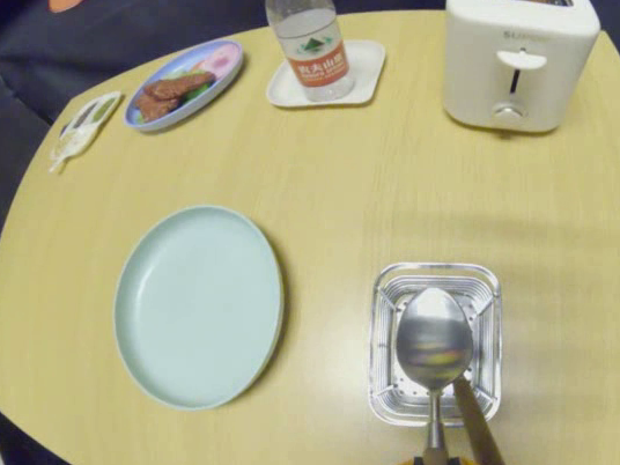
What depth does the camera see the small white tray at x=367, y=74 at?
44.1 cm
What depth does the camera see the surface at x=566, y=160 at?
32.0 cm
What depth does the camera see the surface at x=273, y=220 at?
38.3 cm
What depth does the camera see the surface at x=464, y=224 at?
32.1 cm
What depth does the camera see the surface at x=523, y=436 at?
22.1 cm
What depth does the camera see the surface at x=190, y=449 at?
30.4 cm
